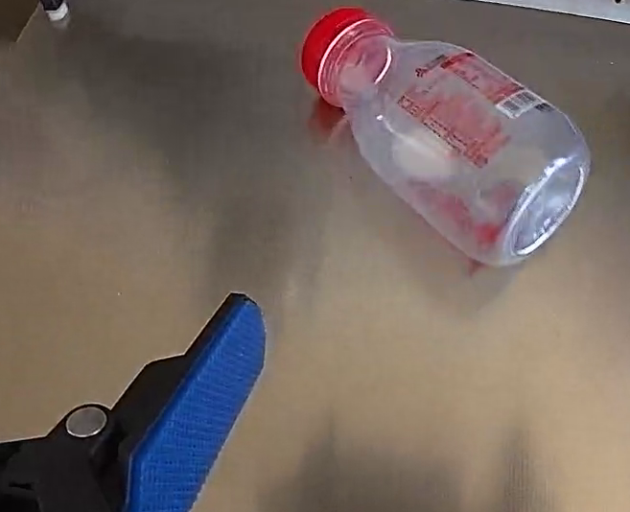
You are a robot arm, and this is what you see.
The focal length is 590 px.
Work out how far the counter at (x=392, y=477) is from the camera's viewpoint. 0.196 metres
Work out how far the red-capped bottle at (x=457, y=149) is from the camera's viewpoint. 0.176 metres
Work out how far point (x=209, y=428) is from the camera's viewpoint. 0.100 metres
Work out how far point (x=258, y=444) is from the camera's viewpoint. 0.206 metres
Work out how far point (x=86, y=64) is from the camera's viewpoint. 0.284 metres
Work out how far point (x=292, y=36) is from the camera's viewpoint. 0.274 metres
